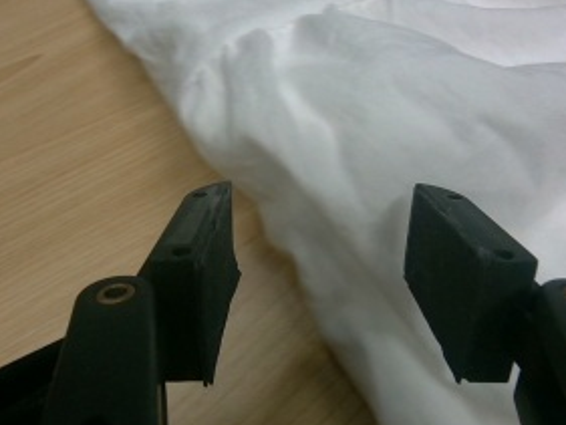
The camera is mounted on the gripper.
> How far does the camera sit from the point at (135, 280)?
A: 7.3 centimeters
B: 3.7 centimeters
A: 7.3 centimeters
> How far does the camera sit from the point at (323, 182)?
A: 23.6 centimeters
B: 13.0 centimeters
B: 13.0 centimeters
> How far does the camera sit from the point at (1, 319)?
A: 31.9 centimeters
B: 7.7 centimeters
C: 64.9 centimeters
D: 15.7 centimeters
D: 15.7 centimeters
